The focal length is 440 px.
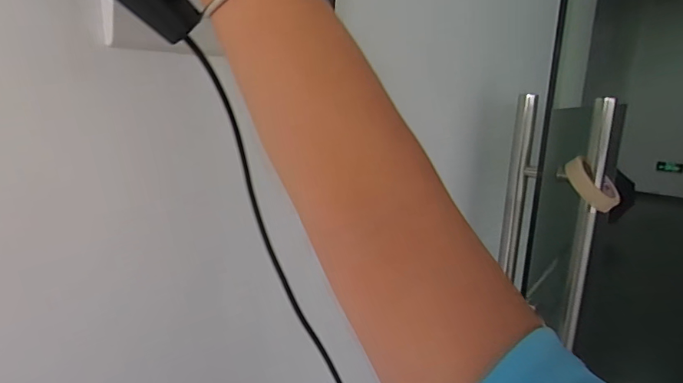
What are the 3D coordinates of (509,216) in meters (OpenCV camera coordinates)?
(0.345, 0.051, 0.891)

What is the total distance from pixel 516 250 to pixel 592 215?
0.568 ft

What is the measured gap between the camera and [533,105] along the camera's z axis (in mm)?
829

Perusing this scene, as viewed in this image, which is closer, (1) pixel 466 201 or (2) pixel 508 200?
(2) pixel 508 200

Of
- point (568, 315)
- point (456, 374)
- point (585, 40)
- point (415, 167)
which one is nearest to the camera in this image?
point (456, 374)

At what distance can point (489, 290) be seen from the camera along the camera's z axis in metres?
0.229

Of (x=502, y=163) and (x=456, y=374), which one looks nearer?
(x=456, y=374)

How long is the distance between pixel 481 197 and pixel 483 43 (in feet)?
1.148

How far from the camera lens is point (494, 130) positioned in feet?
3.053

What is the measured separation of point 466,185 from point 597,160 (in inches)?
13.18

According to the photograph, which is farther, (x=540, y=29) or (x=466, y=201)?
(x=466, y=201)

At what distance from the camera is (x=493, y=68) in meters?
0.900

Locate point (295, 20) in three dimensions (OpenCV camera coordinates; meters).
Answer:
(-0.025, -0.092, 0.234)

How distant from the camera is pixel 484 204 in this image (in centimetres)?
103.7

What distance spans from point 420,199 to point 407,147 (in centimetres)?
3.1

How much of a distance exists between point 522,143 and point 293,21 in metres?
0.742

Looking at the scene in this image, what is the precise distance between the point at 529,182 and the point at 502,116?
147mm

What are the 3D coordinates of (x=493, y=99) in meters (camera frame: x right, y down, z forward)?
(0.318, -0.192, 0.909)

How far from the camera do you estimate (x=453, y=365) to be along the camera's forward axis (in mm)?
224

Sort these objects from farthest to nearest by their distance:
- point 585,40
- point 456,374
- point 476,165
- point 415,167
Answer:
point 585,40
point 476,165
point 415,167
point 456,374

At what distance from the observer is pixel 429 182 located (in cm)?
25.2

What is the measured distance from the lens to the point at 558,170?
32.20 inches

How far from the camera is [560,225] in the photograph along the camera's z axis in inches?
34.67
